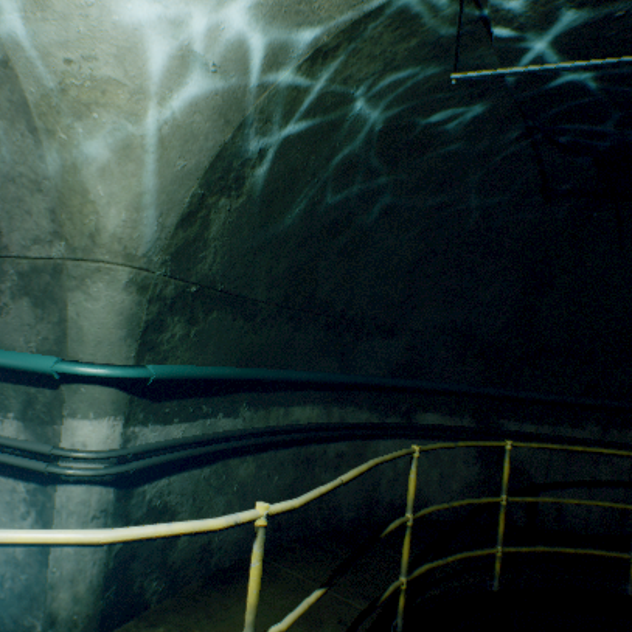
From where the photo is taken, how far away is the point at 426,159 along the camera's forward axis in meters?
4.26

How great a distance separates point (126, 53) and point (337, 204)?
84.9 inches

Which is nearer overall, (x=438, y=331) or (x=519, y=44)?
(x=519, y=44)

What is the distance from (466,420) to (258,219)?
390 centimetres

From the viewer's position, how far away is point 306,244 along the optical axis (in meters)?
4.28

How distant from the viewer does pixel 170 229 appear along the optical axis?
2973 mm

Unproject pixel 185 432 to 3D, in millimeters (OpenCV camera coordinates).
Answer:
(-944, 846, 3522)

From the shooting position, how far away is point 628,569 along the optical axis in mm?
5053

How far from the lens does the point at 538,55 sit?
3065 millimetres

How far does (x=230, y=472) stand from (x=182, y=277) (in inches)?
69.7

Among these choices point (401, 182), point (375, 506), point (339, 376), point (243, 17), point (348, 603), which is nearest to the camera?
point (243, 17)

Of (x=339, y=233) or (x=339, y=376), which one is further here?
(x=339, y=376)

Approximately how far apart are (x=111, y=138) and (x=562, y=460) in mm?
6102

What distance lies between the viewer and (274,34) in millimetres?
2584

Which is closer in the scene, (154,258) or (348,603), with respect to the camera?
(154,258)

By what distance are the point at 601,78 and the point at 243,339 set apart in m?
3.01

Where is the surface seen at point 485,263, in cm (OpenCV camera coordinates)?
(189, -58, 565)

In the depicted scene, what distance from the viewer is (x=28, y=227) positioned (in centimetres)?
284

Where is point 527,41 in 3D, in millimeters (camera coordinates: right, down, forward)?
(1200, -1559, 2949)

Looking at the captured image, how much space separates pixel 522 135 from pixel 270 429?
3.26m

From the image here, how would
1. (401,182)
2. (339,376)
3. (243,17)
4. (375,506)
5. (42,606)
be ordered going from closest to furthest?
(243,17) < (42,606) < (401,182) < (339,376) < (375,506)

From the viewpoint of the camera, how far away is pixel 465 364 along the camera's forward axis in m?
6.10

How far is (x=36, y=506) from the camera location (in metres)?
2.83
